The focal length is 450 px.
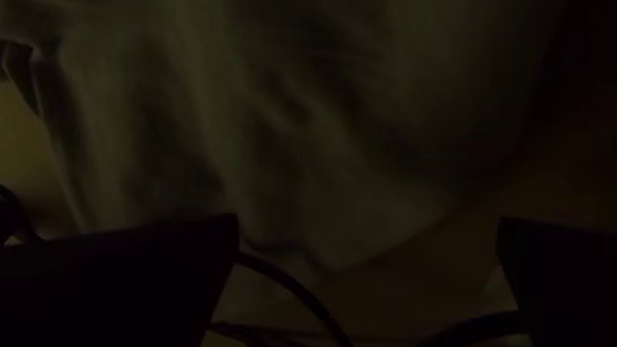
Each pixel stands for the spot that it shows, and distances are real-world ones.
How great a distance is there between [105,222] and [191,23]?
0.345 feet

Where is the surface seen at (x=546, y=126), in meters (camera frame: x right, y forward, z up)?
(0.064, 0.109, 0.011)

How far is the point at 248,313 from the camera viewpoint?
0.206 metres

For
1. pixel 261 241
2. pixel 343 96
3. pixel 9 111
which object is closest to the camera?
pixel 343 96

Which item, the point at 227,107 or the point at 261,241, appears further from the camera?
the point at 261,241

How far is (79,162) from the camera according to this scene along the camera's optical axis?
0.168 metres

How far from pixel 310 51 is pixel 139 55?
0.061 meters

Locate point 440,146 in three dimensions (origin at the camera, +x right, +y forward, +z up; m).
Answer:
(0.034, 0.112, 0.007)

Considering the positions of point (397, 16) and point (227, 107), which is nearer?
point (397, 16)

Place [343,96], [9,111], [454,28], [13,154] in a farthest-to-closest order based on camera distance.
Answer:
[13,154]
[9,111]
[343,96]
[454,28]

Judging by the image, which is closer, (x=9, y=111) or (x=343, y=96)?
(x=343, y=96)

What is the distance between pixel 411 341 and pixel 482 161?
0.115 m

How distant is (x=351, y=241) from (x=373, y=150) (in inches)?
1.49

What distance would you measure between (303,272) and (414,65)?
0.313 ft

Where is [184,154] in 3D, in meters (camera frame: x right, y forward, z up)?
(-0.043, 0.153, 0.006)

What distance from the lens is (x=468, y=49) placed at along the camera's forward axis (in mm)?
89

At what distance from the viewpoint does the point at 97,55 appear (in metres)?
0.139

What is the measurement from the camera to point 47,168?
0.207 m

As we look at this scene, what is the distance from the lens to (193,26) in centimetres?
11.8

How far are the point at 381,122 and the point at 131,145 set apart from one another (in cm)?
9.2

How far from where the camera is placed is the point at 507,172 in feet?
0.402

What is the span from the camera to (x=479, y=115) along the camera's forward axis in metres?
0.100

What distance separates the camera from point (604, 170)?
11.1 centimetres
